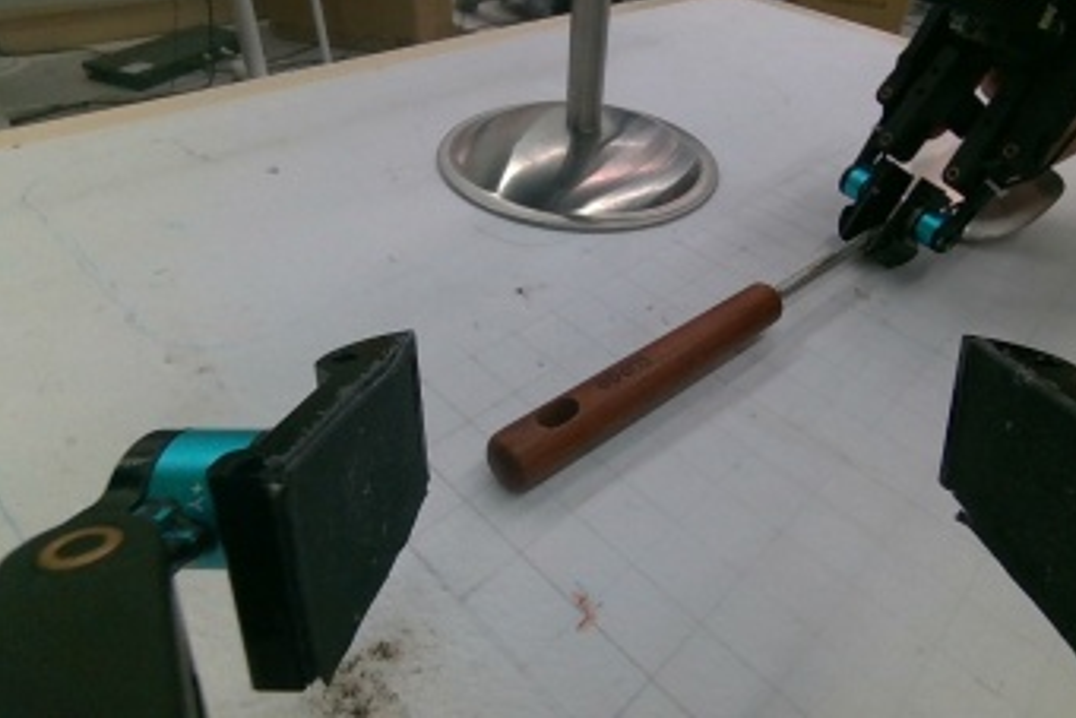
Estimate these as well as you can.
More than 0.041 m wide: is that true of the brown wooden handle?
no
